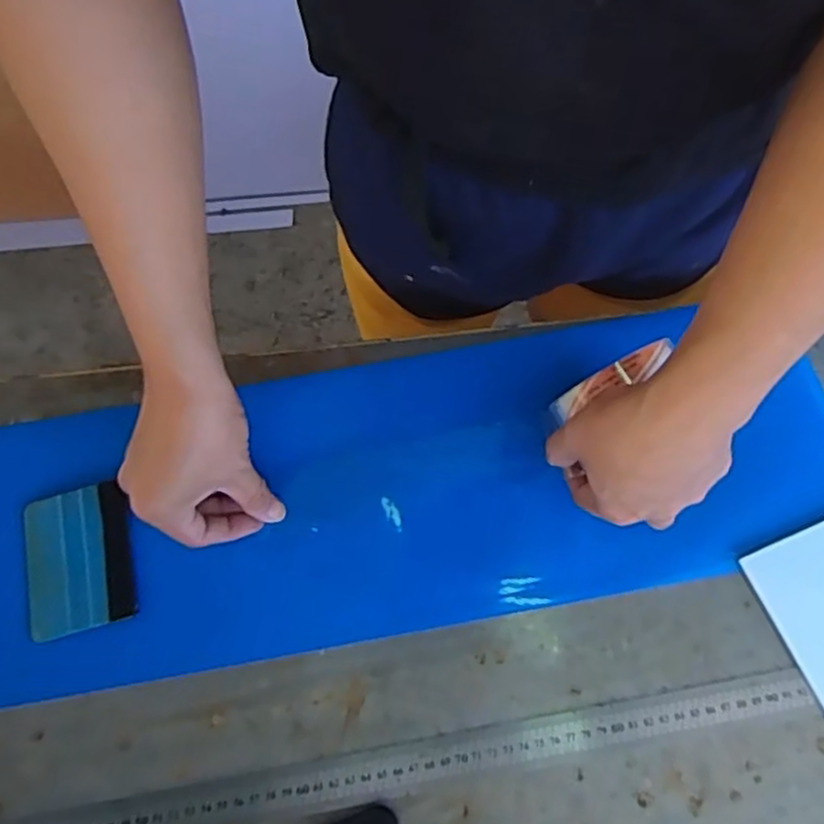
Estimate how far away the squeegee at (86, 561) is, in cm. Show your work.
Endpoints: (78, 488), (78, 634)
Physical size ~ 10.2 cm
Size in the image = 634 - 488 = 146 px
Focal length ~ 700 px
Distance = focal length * physical size / size in the image = 700 * 10.2 / 146 = 48.9 cm
